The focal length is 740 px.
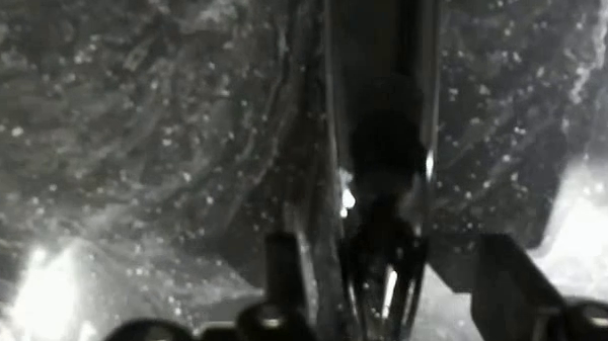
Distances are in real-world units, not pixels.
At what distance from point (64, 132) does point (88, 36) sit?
0.022 m

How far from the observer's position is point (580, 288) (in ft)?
0.602

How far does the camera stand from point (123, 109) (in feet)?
0.532

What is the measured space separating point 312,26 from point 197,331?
78 millimetres

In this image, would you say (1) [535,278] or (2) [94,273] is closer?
(1) [535,278]

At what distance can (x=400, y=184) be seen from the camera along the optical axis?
0.152 metres

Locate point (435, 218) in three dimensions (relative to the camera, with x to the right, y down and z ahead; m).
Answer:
(0.030, 0.011, 0.176)

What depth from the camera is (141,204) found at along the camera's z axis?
16.9 cm

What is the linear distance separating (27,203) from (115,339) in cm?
6.5

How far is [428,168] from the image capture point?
0.154m

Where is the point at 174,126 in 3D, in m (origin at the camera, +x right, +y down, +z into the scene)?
(-0.029, -0.010, 0.164)

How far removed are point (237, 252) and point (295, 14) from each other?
5.6cm

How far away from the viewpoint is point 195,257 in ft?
0.570

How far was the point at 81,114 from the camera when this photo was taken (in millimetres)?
162

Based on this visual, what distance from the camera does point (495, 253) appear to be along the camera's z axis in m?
0.157

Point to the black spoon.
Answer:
[381,36]

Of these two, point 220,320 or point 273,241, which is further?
point 220,320
